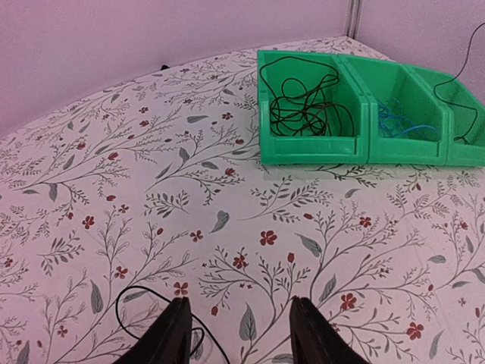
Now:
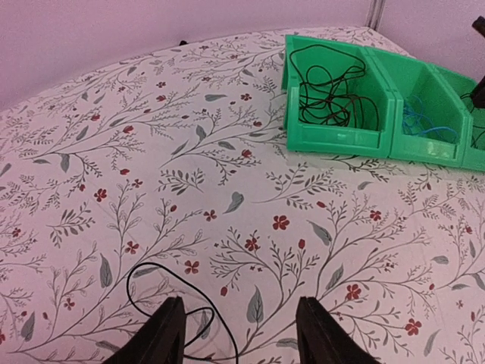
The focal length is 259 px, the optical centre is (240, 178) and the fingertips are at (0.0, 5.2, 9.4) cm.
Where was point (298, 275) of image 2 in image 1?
[290, 289]
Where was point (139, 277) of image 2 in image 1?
[130, 302]
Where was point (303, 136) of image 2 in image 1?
[276, 149]
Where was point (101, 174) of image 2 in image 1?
[89, 201]
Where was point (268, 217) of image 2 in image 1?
[255, 233]
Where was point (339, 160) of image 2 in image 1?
[324, 170]
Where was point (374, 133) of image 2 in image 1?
[350, 139]
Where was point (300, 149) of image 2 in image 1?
[278, 162]
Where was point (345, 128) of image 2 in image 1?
[319, 137]
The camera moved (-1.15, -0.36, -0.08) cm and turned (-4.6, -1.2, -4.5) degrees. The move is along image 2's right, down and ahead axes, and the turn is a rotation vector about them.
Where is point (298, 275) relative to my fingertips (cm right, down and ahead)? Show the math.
Same point in image 1: (290, 289)
Lens distortion: too large to triangulate
Depth by eye ~ 21.3 cm
Right of the camera ~ 5.2 cm
Down from the camera ~ 8.6 cm
Offset = (right, down, depth) - fingertips = (5.2, 8.6, 21.3) - (0.0, 5.2, 9.4) = (5.2, 3.4, 11.9) cm
Between the fingers? no
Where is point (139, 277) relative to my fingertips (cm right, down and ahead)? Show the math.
Same point in image 1: (130, 302)
Lens distortion: too large to triangulate
Depth by eye ~ 21.0 cm
Right of the camera ~ -9.0 cm
Down from the camera ~ 9.0 cm
Offset = (right, down, depth) - fingertips = (-9.0, 9.0, 21.0) - (0.0, 5.2, 9.4) = (-9.0, 3.8, 11.6) cm
Between the fingers? no
